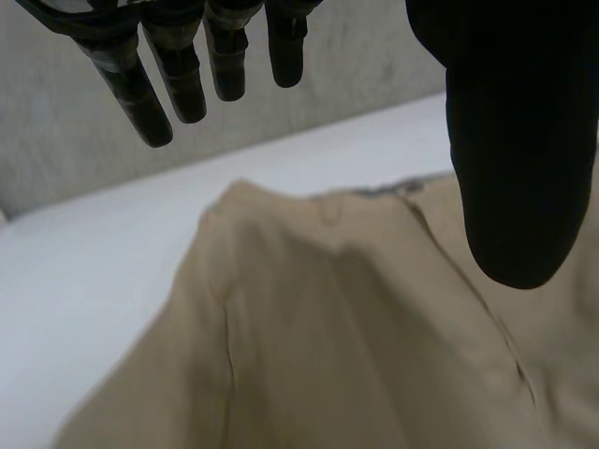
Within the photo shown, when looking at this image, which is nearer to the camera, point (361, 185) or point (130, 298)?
point (130, 298)

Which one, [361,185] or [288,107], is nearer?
[361,185]

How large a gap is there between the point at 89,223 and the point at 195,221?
0.206 m

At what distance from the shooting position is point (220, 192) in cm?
51.7

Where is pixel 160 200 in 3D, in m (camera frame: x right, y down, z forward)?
(-0.213, -0.041, 0.559)

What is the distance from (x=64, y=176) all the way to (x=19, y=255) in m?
0.235

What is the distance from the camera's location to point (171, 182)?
0.631 m

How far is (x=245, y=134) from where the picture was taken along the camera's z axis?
2.368ft

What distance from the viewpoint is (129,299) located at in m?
0.326

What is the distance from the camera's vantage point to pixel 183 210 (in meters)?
0.497

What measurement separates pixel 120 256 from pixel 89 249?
7.1cm

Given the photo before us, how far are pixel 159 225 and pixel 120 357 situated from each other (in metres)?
0.233

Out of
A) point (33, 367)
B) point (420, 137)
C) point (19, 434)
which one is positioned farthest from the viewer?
point (420, 137)

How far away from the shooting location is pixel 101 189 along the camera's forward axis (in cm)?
69.8

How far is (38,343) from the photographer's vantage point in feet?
0.979

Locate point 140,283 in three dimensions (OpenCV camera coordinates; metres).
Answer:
(-0.151, 0.054, 0.348)

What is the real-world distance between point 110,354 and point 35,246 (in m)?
0.341

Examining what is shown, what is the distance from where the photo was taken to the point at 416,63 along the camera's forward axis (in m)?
0.743

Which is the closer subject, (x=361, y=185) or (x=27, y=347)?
(x=27, y=347)

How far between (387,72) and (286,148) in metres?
0.274

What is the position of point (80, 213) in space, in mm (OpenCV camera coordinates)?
(-359, -23, 594)

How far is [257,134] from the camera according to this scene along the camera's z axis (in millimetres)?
727

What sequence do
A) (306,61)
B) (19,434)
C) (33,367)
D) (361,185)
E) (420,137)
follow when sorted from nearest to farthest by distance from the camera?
(19,434), (33,367), (361,185), (420,137), (306,61)
